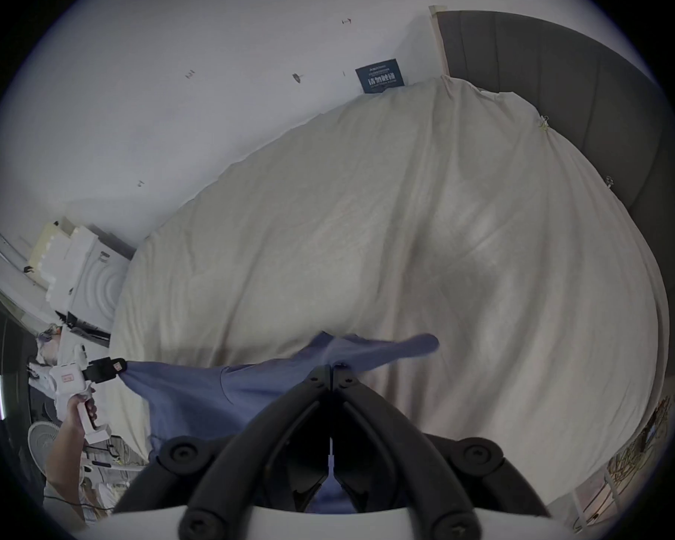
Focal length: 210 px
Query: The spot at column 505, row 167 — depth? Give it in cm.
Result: 25.6 centimeters
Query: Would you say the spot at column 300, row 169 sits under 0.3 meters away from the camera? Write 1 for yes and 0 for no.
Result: 0
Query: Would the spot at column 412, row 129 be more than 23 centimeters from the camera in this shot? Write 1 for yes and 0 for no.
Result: 1
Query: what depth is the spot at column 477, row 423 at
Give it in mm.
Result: 157 millimeters
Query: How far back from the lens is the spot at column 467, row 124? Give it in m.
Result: 0.328 meters
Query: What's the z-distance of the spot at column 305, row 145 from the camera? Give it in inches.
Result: 21.8 inches
